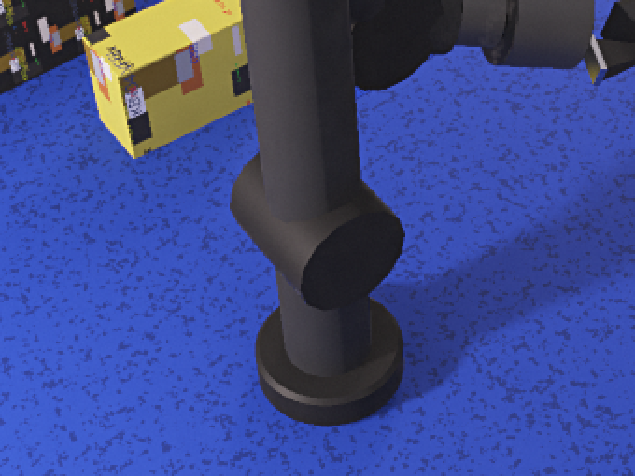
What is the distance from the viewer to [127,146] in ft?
5.05

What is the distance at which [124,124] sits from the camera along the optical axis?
151.7 centimetres

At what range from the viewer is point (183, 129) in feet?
5.09

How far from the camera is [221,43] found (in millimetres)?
1511

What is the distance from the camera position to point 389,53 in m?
1.22

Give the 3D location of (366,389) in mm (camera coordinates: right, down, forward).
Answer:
(38, 117, 1309)

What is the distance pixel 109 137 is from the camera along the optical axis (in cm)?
156.3

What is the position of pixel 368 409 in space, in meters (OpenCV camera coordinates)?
(0.040, 0.134, 1.323)

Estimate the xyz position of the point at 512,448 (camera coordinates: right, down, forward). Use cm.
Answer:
(15.1, 16.4, 130.3)

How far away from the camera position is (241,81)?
1555 mm

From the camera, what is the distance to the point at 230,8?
1.52 meters

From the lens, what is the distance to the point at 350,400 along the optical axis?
130.6cm
